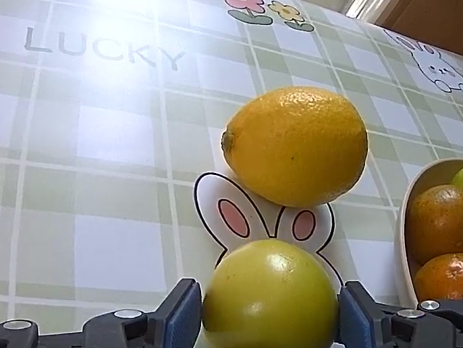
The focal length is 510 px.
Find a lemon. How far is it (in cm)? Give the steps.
Position in the image: (294, 144)
Edge pixels: (241, 180), (356, 111)
Size in pixels = √((356 − 241)² + (180 − 111)²) = 134 px
Real size ≈ 5.7 cm
Depth = focal length × real size / size in pixels = 510 × 5.7 / 134 = 21.7 cm
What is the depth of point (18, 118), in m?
0.20
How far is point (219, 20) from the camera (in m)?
0.32
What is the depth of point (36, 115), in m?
0.20
